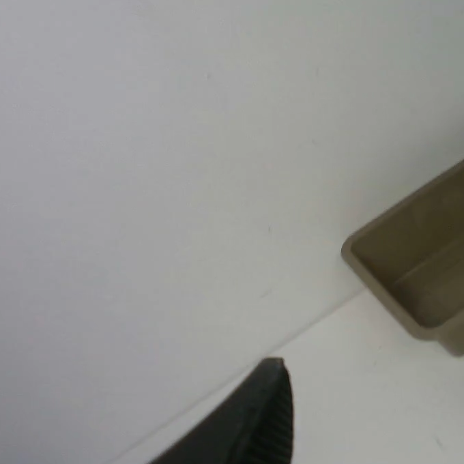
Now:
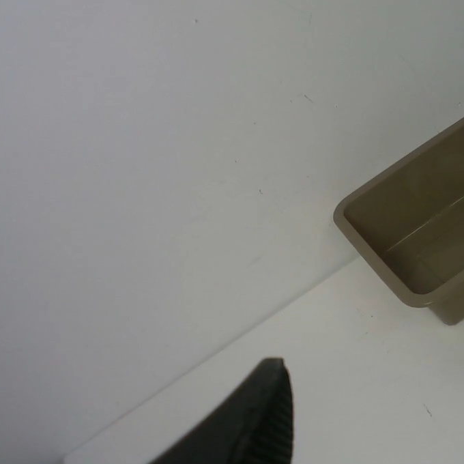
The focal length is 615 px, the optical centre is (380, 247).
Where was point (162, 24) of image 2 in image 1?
[180, 70]
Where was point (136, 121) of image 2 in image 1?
[153, 162]
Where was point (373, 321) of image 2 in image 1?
[381, 354]
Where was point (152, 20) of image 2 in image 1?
[170, 67]
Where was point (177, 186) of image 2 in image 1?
[191, 223]
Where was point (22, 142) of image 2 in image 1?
[43, 182]
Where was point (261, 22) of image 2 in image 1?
[274, 67]
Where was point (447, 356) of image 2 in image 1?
[454, 389]
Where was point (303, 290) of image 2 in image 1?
[312, 323]
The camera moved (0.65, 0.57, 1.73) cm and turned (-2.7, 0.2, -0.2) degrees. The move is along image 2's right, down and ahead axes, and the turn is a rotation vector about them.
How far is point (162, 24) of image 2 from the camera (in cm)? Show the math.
Same point in image 1: (180, 70)
Lens distortion: small
Without the rotation = (180, 70) rotated by (2.7, -0.2, 0.2) degrees = (175, 37)
Parallax in x = 175 - 162 = 13 px
Pixels from centre = 175 - 380 = -205 px
Depth = (focal length × move right - pixels from centre × move ahead) / parallax = (615 × 0.65 - (-205) × 1.73) / 13 = (399.75 - (-354.65)) / 13 = 754.4 / 13 = 58.0 cm
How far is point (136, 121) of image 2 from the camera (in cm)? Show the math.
Same point in image 1: (153, 162)
Lens distortion: small
Without the rotation = (153, 162) rotated by (2.7, -0.2, 0.2) degrees = (149, 131)
Parallax in x = 149 - 136 = 13 px
Pixels from centre = 149 - 380 = -231 px
Depth = (focal length × move right - pixels from centre × move ahead) / parallax = (615 × 0.65 - (-231) × 1.73) / 13 = (399.75 - (-399.63)) / 13 = 799.38 / 13 = 61.5 cm
